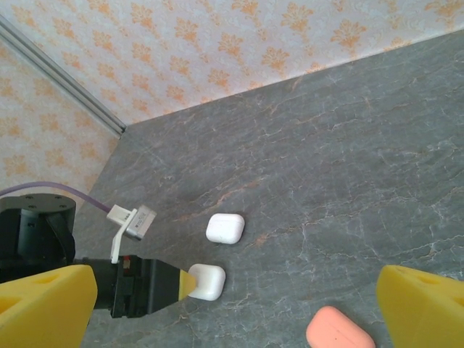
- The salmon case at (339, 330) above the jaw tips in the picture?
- No
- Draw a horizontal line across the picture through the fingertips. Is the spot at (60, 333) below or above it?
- Below
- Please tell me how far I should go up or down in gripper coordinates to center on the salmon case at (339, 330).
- Down by 0.178 meters
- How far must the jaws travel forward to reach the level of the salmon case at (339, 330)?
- 0.104 meters
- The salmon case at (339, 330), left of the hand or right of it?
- Right
